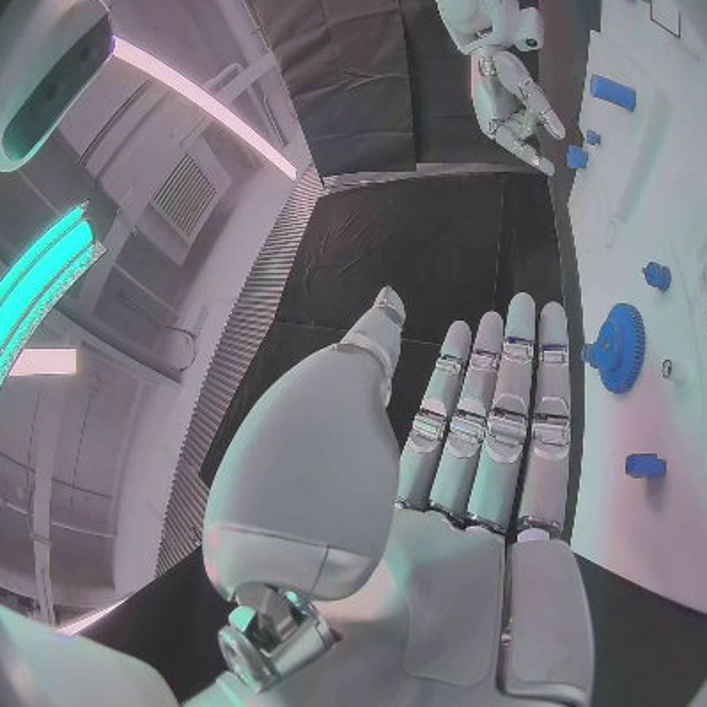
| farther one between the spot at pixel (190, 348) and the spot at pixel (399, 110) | spot at pixel (190, 348) |
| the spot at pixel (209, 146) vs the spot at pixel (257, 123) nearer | spot at pixel (209, 146) |
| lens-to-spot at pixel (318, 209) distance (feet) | 5 |
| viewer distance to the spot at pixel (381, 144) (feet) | 3 |
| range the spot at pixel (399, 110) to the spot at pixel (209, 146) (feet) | 6 |
